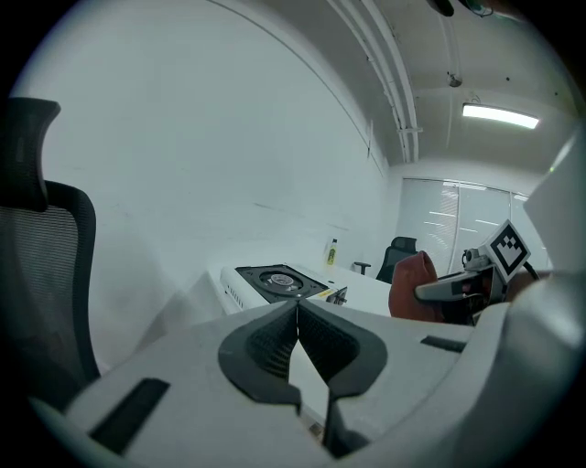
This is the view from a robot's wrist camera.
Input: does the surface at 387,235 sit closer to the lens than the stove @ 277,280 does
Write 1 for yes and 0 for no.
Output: 0
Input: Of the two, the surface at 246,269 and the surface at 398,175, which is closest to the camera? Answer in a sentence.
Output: Between the surface at 246,269 and the surface at 398,175, the one closer to the camera is the surface at 246,269.
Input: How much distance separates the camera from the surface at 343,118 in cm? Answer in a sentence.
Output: The camera is separated from the surface at 343,118 by 101.0 centimeters.
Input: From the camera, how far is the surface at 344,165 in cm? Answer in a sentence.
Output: The camera sees the surface at 344,165 at a depth of 110.7 centimeters.
